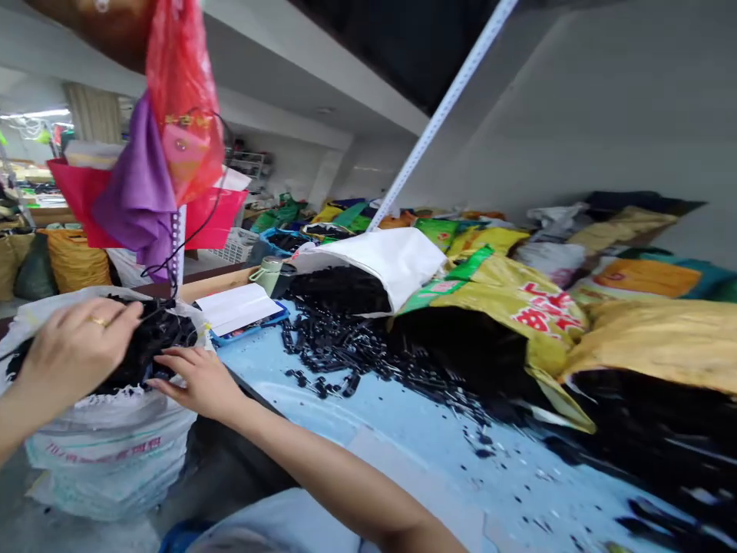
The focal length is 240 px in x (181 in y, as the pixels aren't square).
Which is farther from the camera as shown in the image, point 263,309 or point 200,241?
point 263,309

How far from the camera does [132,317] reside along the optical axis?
0.163 metres

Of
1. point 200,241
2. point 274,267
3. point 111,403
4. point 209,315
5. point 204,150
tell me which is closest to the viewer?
point 111,403

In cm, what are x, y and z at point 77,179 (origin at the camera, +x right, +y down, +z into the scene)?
(-41.4, -20.8, 22.5)

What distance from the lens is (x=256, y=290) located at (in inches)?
25.63

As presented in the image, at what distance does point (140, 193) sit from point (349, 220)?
2720 mm

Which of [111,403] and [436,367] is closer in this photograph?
[111,403]

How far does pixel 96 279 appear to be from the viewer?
51.47 inches

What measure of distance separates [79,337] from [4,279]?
102.50 inches

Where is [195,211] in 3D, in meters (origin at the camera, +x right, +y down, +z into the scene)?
(-0.327, -0.186, 0.418)

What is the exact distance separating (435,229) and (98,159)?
299.4 centimetres

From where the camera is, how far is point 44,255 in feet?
3.476

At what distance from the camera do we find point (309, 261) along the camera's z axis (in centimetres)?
103.2

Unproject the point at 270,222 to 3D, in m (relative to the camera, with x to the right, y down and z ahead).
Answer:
(-1.360, -1.123, 3.602)

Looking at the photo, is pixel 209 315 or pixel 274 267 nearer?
pixel 209 315

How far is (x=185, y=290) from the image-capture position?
1.845 ft

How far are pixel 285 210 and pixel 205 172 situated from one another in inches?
144.98

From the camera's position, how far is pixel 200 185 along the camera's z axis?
35.5 cm

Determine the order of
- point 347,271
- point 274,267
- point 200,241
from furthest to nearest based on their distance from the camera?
point 347,271 > point 274,267 > point 200,241

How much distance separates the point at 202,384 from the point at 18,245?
265.7 centimetres

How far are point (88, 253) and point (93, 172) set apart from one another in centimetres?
194.6

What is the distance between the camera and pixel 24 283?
1.014 meters

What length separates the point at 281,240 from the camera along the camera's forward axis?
1117 millimetres
